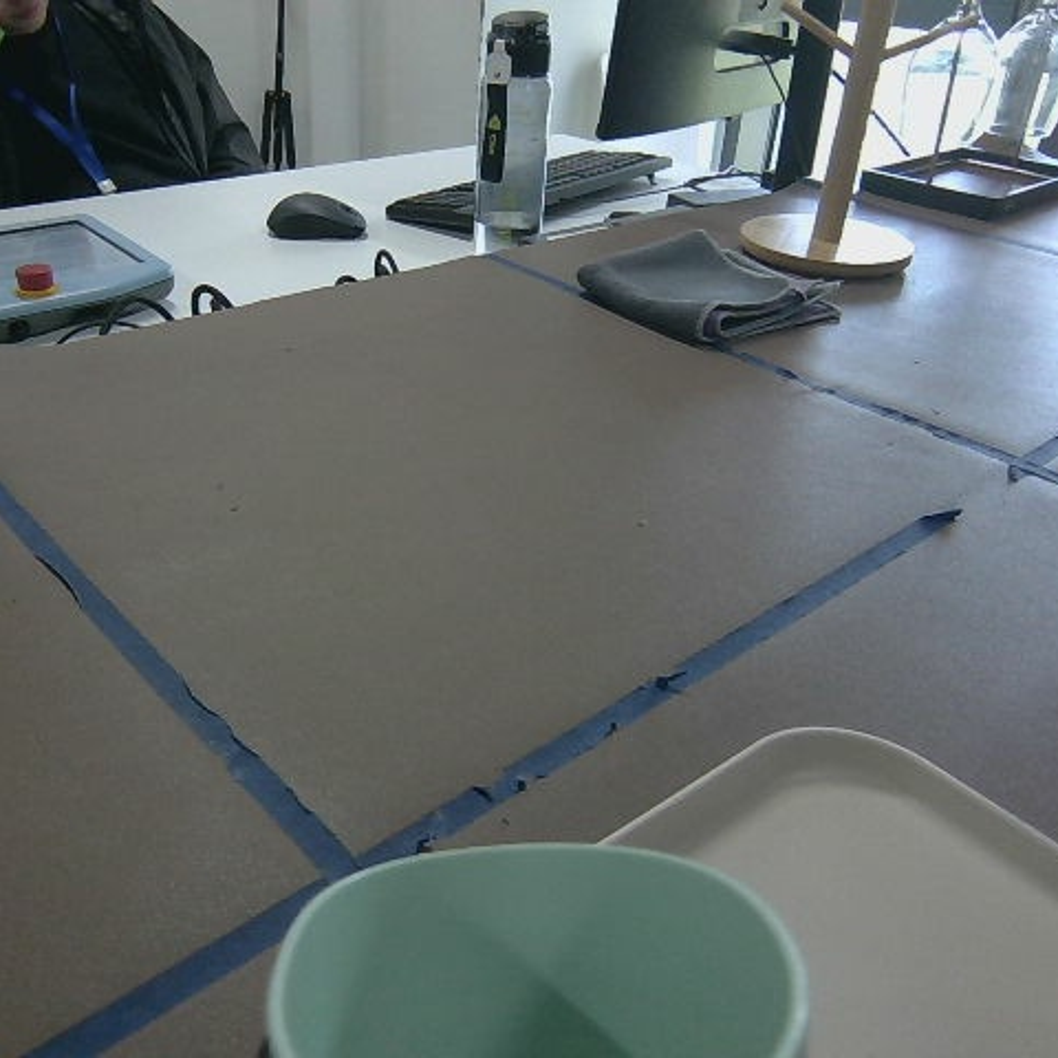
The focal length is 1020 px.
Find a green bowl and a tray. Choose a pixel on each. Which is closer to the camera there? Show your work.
Green bowl: pixel (508, 948), depth ≈ 17.6 cm
Tray: pixel (968, 181), depth ≈ 98.2 cm
Depths: 17.6 < 98.2
Closer: green bowl
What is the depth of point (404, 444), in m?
0.487
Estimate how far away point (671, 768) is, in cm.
30.9
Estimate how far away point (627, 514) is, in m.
0.440
